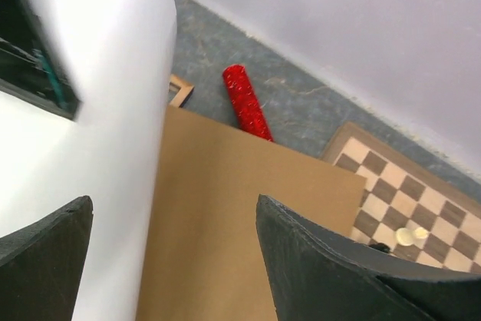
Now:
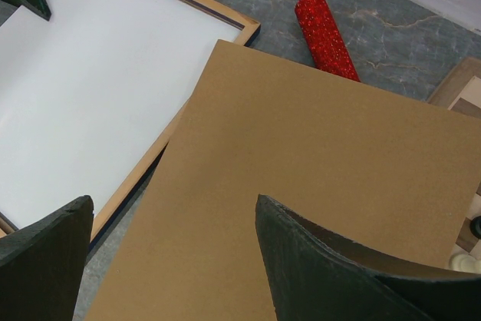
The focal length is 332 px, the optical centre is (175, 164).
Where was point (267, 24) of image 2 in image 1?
[200, 86]
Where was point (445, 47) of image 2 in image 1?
[332, 111]
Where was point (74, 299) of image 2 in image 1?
on the gripper
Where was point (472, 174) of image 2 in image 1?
[349, 214]
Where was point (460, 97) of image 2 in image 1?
[343, 153]
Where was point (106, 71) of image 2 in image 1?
hidden
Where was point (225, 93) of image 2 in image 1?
[167, 148]
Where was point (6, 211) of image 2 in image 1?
out of view
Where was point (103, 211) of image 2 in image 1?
hidden
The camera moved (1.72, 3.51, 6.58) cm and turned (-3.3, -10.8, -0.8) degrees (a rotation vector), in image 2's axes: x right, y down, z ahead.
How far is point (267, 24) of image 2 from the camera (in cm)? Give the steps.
Same point in image 1: (200, 86)
Lens distortion: small
With the camera's turn undone = (200, 86) rotated by (3.3, 10.8, 0.8) degrees = (267, 63)
Disparity in y = 63 - 24 = 39 px
Pixels from centre = 63 - 164 = -101 px
Depth = (focal length * move down - pixels from centre * move ahead) / disparity = (332 * 3.51 - (-101) * 6.58) / 39 = (1165.32 - (-664.58)) / 39 = 1829.9 / 39 = 46.9 cm
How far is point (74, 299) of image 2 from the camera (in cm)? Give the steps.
Same point in image 1: it moves with the camera, so can't triangulate
Depth ~ 12.4 cm
